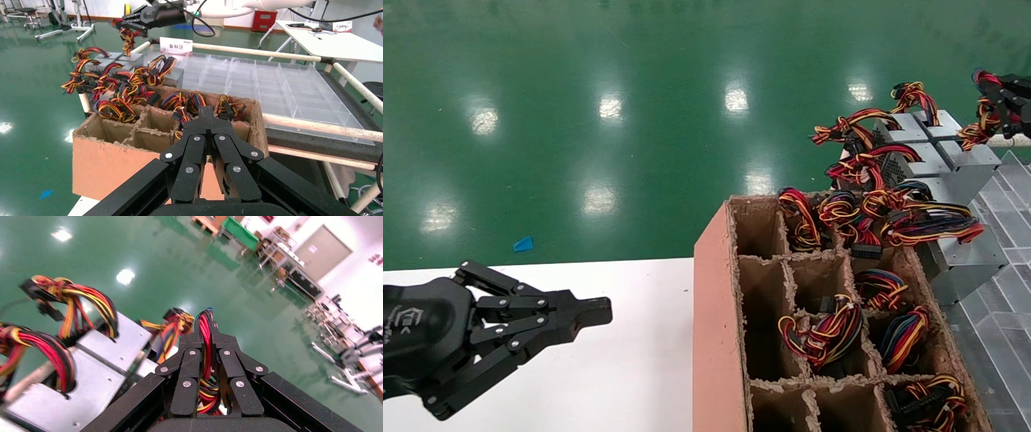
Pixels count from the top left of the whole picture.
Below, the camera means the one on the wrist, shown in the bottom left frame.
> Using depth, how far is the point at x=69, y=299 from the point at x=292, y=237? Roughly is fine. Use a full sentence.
The Euclidean distance from the point at x=69, y=299 to the point at x=292, y=237 measures 7779 mm.
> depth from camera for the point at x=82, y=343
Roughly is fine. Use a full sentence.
From where the picture was taken, the point at x=82, y=343 is about 226 mm away.
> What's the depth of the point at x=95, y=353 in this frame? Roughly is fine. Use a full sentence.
The distance between the lens and the point at x=95, y=353 is 230 mm.
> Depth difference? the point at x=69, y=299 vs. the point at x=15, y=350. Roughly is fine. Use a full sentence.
Subtracting the depth of the point at x=15, y=350 from that of the point at x=69, y=299 gives 57 mm.
